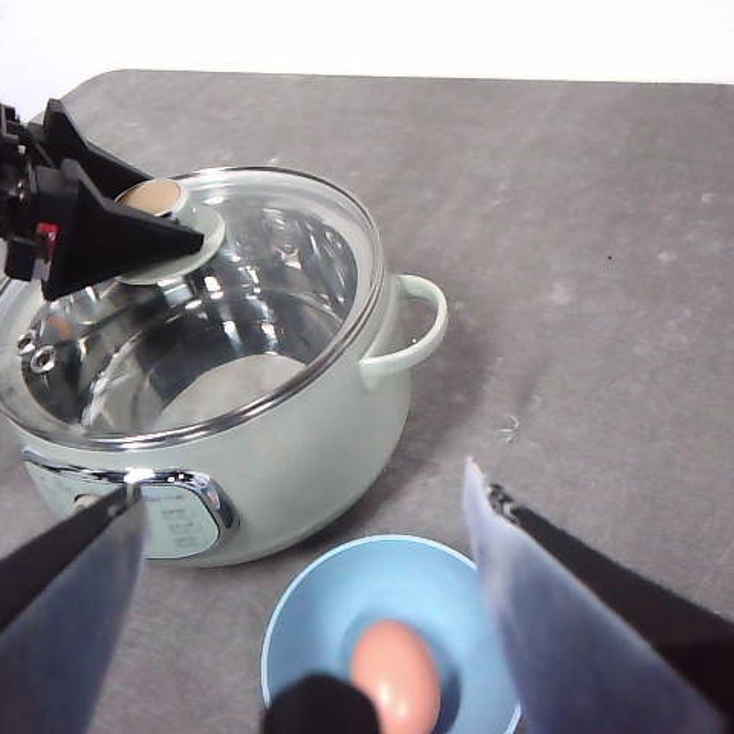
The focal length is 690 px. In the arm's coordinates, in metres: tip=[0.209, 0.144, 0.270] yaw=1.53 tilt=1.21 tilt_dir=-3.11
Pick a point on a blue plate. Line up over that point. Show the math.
Blue plate: pixel (314, 613)
Spot straight below the gripper: below the image
Error right in the image ≈ -0.033 m
Error up in the image ≈ 0.093 m
Image right, in the arm's axes = (cos(yaw), sin(yaw)) = (cos(1.53), sin(1.53)) = (0.041, 0.999)
Image up, in the arm's axes = (-sin(yaw), cos(yaw)) = (-0.999, 0.041)
Move = error right × image right + error up × image up = -0.033 × (0.041, 0.999) + 0.093 × (-0.999, 0.041) = (-0.094, -0.029) m
Target = tip + move = (0.209, 0.144) + (-0.094, -0.029) = (0.115, 0.115) m
Length of the move = √((-0.094)² + (-0.029)²) = 0.098 m
Lined up already (within 0.02 m)? 0.098 ≥ 0.02, so no
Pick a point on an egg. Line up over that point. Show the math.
Egg: pixel (398, 669)
Spot straight below the gripper: below the image
Error right in the image ≈ 0.007 m
Error up in the image ≈ 0.062 m
Image right, in the arm's axes = (cos(yaw), sin(yaw)) = (cos(1.53), sin(1.53)) = (0.041, 0.999)
Image up, in the arm's axes = (-sin(yaw), cos(yaw)) = (-0.999, 0.041)
Move = error right × image right + error up × image up = 0.007 × (0.041, 0.999) + 0.062 × (-0.999, 0.041) = (-0.062, 0.010) m
Target = tip + move = (0.209, 0.144) + (-0.062, 0.010) = (0.147, 0.154) m
Length of the move = √((-0.062)² + 0.010²) = 0.063 m
Lined up already (within 0.02 m)? 0.063 ≥ 0.02, so no
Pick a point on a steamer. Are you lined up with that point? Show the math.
Steamer: pixel (298, 444)
Spot straight below the gripper: below the image
Error right in the image ≈ -0.031 m
Error up in the image ≈ 0.149 m
Image right, in the arm's axes = (cos(yaw), sin(yaw)) = (cos(1.53), sin(1.53)) = (0.041, 0.999)
Image up, in the arm's axes = (-sin(yaw), cos(yaw)) = (-0.999, 0.041)
Move = error right × image right + error up × image up = -0.031 × (0.041, 0.999) + 0.149 × (-0.999, 0.041) = (-0.150, -0.025) m
Target = tip + move = (0.209, 0.144) + (-0.150, -0.025) = (0.059, 0.119) m
Length of the move = √((-0.150)² + (-0.025)²) = 0.152 m
Lined up (within 0.02 m)? 0.152 ≥ 0.02, so no
